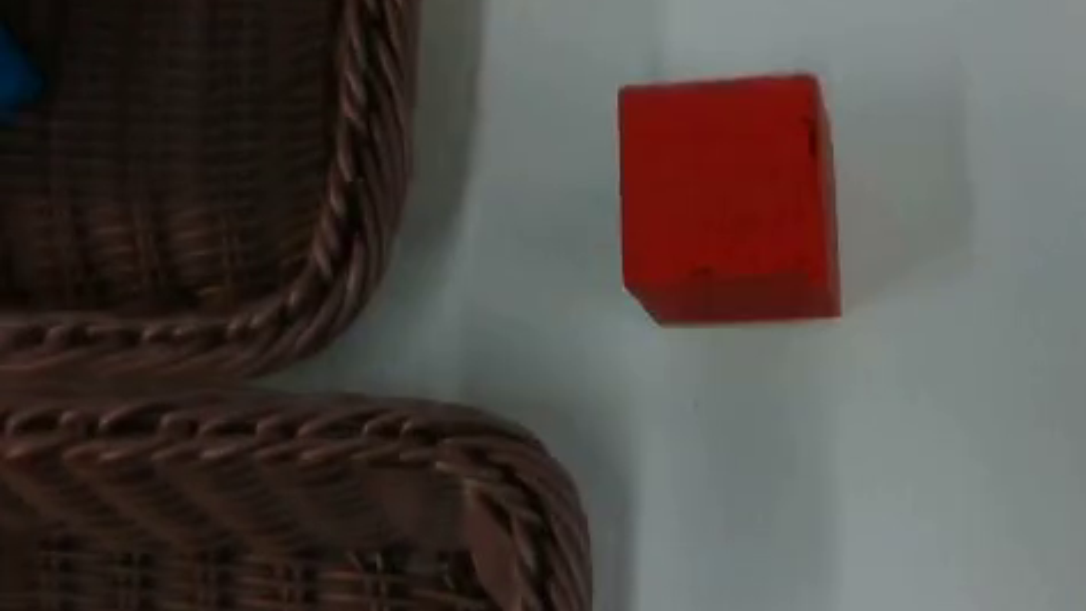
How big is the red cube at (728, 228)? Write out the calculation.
Physical size ≈ 6.1 cm
Edge pixels: (720, 81), (734, 322)
Size in the image = sqrt((734 - 720)^2 + (322 - 81)^2) = 241 px
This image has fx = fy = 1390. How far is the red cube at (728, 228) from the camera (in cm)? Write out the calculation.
Depth = focal length * physical size / size in the image = 1390 * 6.1 / 241 = 35.2 cm
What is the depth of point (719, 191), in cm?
32.4
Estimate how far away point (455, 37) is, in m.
0.398
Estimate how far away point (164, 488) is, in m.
0.331
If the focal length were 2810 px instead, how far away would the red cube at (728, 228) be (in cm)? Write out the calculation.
Depth = focal length * physical size / size in the image = 2810 * 6.1 / 241 = 71.1 cm
